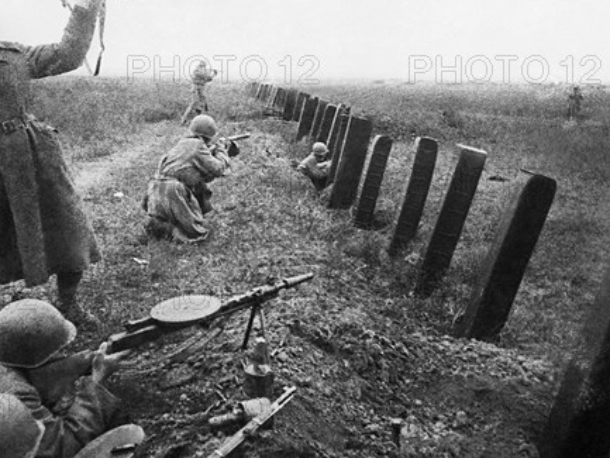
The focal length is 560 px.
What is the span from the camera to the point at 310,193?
897cm

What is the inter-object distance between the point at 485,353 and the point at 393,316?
2.70 feet

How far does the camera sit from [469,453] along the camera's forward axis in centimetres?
334

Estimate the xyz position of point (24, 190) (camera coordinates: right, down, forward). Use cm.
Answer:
(-206, -28, 399)

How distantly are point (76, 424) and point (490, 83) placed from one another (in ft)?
168

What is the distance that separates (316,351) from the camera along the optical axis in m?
3.93

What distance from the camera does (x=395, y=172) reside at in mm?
10291

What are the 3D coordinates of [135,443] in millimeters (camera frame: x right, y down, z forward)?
(-834, 1056, 2721)

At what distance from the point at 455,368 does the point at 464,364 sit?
93 millimetres

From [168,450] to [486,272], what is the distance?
267 centimetres

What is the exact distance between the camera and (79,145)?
13.7 metres

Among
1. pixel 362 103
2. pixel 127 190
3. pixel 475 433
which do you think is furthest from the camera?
pixel 362 103

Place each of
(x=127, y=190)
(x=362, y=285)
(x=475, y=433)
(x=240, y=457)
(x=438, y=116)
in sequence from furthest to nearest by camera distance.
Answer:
(x=438, y=116) > (x=127, y=190) > (x=362, y=285) > (x=475, y=433) > (x=240, y=457)

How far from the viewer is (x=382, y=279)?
18.6ft

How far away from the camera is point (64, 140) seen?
45.8ft

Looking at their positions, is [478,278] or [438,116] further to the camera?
[438,116]

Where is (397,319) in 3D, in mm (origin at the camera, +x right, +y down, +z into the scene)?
(788, 769, 4863)

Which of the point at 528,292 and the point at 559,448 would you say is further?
the point at 528,292

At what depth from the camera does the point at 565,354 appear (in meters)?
4.60

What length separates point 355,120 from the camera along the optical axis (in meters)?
7.68

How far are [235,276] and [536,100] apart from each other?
2256 centimetres

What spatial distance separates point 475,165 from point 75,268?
11.5 feet

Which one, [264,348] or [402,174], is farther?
[402,174]
